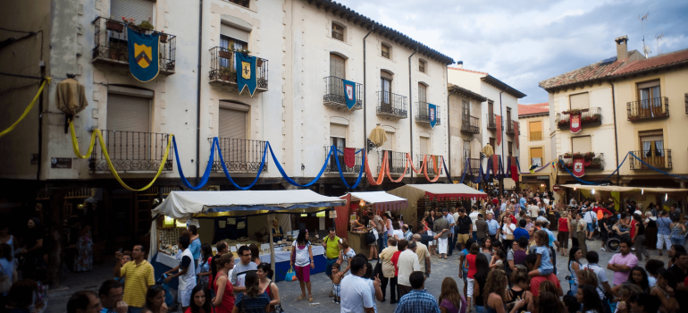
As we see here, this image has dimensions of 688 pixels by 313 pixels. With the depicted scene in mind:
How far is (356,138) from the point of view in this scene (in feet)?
60.8

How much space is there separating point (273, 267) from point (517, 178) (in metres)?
24.5

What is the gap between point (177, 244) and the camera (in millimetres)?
10875

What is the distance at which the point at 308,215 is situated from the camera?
18.4 meters

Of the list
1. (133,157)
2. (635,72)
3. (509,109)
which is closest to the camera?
(133,157)

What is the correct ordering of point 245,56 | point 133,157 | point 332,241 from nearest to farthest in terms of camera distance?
1. point 332,241
2. point 133,157
3. point 245,56

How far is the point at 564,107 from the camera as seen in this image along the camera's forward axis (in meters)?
27.8

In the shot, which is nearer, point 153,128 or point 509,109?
point 153,128

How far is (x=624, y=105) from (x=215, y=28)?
25287 mm

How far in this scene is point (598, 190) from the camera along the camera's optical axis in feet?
70.8

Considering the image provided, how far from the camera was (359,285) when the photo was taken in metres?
5.27

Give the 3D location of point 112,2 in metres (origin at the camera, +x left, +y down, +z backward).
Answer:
(6.85, -4.55, -11.42)

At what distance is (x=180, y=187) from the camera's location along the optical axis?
12.7 m

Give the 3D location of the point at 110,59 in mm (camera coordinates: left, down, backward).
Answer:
(6471, -2685, -10711)

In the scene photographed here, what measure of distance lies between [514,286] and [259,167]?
10.1 meters

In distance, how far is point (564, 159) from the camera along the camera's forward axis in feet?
89.9

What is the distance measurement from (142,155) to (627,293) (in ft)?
39.0

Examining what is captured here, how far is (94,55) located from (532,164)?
35655 mm

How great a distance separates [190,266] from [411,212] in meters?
12.0

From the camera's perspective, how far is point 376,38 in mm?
20031

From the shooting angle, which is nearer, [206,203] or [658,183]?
[206,203]

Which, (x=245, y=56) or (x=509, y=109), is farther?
(x=509, y=109)

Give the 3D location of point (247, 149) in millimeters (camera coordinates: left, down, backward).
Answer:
(3489, -243, -14047)
